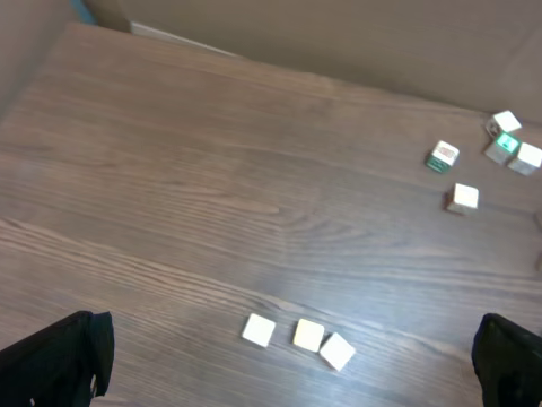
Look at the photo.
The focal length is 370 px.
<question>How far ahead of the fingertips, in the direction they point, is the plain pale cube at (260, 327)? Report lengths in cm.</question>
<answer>25.4 cm.</answer>
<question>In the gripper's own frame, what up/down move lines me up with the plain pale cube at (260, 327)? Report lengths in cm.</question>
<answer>Down by 24.8 cm.</answer>
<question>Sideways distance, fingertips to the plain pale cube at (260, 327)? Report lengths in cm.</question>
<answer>Left by 2.3 cm.</answer>
